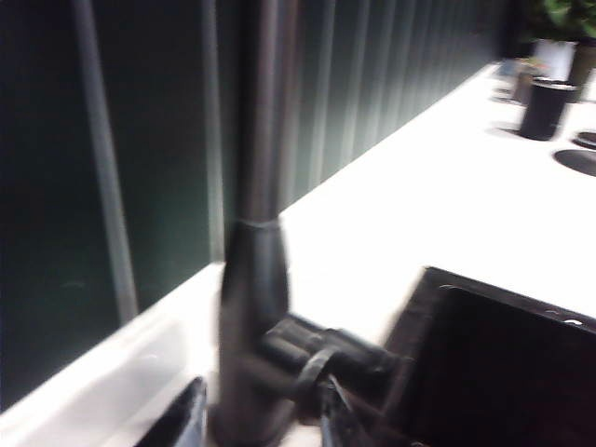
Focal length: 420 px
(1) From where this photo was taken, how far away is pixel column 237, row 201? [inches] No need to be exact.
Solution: 7 in
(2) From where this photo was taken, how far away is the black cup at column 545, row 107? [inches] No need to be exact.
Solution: 34 in
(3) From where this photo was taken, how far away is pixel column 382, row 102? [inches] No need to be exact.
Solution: 21 in
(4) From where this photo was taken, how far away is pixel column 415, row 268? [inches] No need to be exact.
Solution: 17 in
